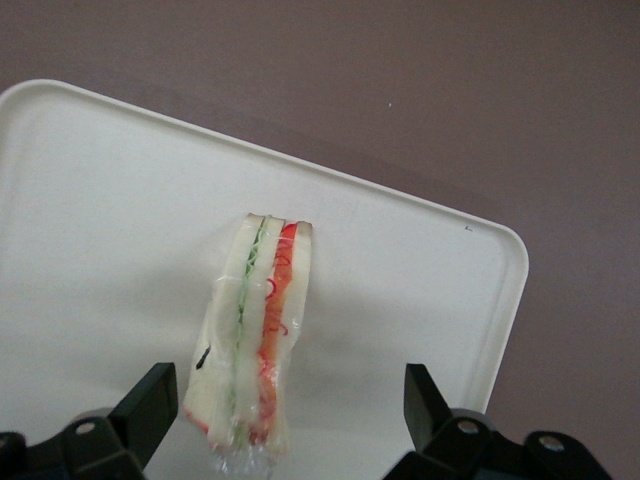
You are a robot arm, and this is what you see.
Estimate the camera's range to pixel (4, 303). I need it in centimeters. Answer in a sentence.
Along the camera's viewing axis, pixel (4, 303) is 24.3 cm out.
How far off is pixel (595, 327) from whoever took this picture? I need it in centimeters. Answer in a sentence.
The camera is separated from pixel (595, 327) by 33.2 cm.
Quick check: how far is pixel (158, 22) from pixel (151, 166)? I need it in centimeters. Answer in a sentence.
A string stretched from pixel (158, 22) to pixel (151, 166) would measure 9.3 cm.
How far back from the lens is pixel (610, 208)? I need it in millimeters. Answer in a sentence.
The z-distance from the camera to pixel (610, 208) is 326 mm.
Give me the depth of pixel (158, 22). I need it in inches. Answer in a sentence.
Pixel (158, 22) lies at roughly 9.8 in from the camera.
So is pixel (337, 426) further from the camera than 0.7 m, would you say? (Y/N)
N
